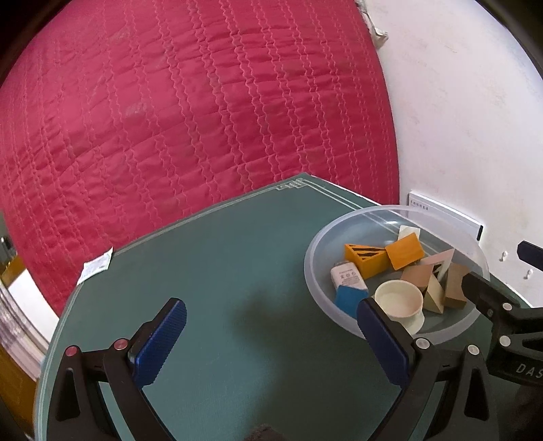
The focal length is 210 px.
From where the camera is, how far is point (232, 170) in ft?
1.915

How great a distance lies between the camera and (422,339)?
2.45 inches

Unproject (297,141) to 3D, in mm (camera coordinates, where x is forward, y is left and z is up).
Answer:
(608, -76, 306)

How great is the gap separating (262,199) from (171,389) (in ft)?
1.449

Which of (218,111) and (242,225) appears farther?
(218,111)

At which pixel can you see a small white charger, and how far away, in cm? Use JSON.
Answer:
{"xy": [345, 275], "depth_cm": 21.2}

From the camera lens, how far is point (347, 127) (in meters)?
0.635

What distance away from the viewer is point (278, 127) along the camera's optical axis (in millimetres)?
572

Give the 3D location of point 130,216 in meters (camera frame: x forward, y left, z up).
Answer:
(0.520, 0.426, 0.066)

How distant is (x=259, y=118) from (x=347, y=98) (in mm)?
338

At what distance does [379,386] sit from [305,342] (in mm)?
84

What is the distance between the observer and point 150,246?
46.0cm

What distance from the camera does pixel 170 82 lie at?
1.345 ft

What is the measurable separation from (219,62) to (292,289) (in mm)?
621

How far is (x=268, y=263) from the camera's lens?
302 mm

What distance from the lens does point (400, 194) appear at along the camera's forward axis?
868 millimetres

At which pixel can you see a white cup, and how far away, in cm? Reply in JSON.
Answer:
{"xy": [400, 300], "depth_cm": 16.2}

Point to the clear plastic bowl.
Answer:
(316,271)

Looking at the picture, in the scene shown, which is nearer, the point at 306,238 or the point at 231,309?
the point at 231,309

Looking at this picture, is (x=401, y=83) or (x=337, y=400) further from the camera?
(x=401, y=83)
